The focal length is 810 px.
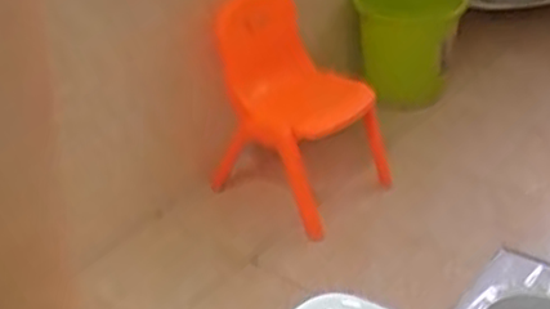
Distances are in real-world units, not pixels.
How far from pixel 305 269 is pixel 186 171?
1.349ft

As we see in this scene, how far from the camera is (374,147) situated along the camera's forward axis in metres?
2.015

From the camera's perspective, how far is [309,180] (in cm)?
188.2

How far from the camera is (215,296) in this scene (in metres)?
1.827

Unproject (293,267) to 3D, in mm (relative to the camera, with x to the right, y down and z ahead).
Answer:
(40, 252, 1796)

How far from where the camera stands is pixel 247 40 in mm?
1944

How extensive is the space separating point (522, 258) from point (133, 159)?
93.9 cm

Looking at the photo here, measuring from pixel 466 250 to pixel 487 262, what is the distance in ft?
0.230

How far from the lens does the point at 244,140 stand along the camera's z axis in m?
1.961

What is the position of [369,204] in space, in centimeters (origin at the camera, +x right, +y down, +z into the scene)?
(22.5, 11.9, 193.8)

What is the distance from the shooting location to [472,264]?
6.096 ft

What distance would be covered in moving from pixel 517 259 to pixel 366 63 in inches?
32.59

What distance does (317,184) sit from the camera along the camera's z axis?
1.885 metres

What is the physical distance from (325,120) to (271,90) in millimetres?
157

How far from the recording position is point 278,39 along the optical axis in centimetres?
194.8

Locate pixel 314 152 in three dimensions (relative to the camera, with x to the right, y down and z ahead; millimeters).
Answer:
(94, -4, 1922)

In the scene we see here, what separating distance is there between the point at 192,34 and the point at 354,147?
476 mm

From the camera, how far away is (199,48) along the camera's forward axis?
1.952 metres
